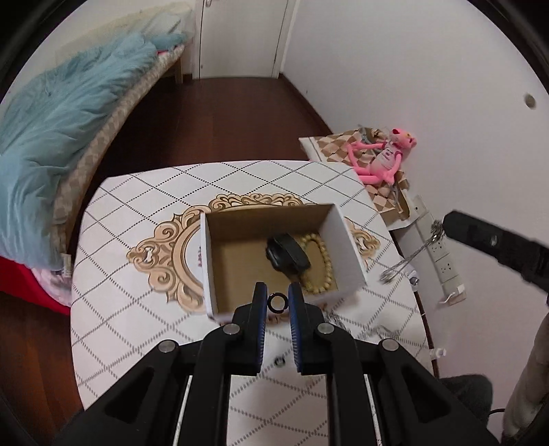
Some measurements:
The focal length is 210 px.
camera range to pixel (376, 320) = 27.2 cm
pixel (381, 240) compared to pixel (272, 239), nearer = pixel (272, 239)
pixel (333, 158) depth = 80.1 cm
